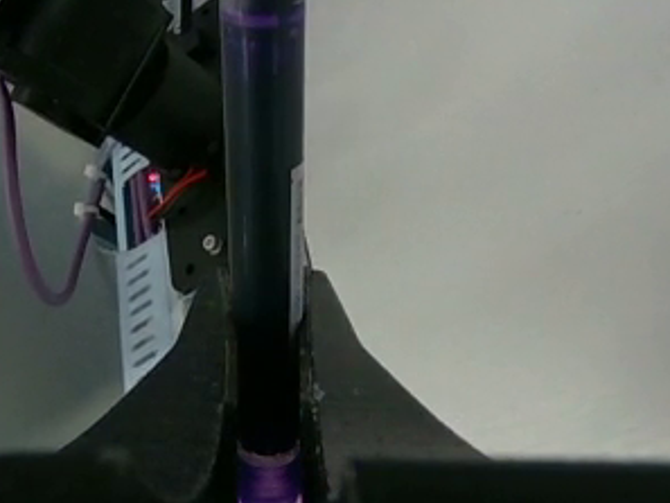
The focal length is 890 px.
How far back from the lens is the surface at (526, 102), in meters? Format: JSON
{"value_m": 0.399}
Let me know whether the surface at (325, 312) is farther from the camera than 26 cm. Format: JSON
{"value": false}
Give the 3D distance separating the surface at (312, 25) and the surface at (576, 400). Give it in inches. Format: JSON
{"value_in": 10.8}
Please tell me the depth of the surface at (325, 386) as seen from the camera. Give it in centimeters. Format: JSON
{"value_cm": 9.7}
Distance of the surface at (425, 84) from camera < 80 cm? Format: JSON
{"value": true}
